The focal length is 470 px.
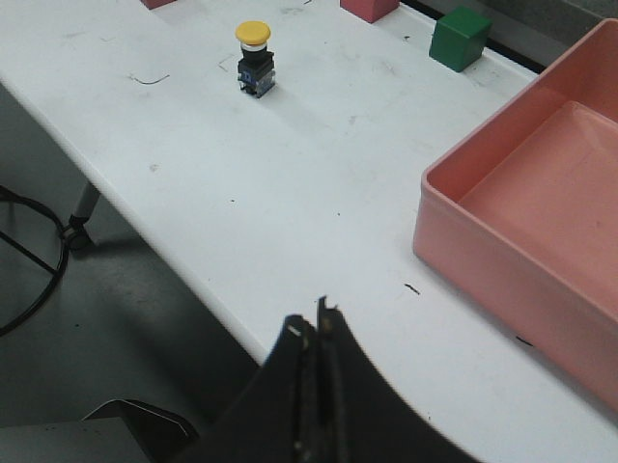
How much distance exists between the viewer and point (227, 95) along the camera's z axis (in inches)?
22.21

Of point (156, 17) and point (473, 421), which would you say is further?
point (156, 17)

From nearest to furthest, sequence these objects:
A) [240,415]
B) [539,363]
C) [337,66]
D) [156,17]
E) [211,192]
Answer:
[240,415] → [539,363] → [211,192] → [337,66] → [156,17]

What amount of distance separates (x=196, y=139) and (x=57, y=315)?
859 mm

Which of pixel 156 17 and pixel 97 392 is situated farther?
pixel 97 392

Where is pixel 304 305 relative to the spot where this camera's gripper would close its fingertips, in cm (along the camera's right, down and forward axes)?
(-0.4, 4.2, 29.5)

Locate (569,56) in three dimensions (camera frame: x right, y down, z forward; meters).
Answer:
(0.247, -0.154, 0.449)

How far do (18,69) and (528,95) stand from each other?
1.881 ft

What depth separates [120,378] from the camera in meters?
1.07

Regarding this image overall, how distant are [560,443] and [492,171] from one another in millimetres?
255

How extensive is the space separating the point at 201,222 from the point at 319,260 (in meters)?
0.12

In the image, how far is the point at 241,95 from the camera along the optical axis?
0.56 metres

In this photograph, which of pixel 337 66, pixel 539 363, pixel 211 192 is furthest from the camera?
pixel 337 66

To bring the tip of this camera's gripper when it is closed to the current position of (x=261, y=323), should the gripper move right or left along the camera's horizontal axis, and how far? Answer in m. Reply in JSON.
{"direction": "left", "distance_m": 0.041}

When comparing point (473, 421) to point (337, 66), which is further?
point (337, 66)

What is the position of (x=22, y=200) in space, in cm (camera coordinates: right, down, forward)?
(-76.5, -5.4, 129.5)

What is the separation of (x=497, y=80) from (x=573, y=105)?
0.09 metres

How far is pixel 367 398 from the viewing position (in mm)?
76

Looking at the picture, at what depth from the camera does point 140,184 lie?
0.48 metres

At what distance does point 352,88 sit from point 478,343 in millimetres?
329

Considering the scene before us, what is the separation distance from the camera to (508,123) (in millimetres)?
438

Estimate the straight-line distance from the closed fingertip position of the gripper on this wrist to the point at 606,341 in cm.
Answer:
28.6

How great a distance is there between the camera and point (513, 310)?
0.38 m

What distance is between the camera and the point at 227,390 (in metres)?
1.06

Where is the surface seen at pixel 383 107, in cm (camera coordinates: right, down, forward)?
(9.1, -13.2, 55.6)

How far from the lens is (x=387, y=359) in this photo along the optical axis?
386 mm

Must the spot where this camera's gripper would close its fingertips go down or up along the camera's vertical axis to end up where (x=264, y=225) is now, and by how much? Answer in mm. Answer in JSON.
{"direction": "up", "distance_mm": 27}
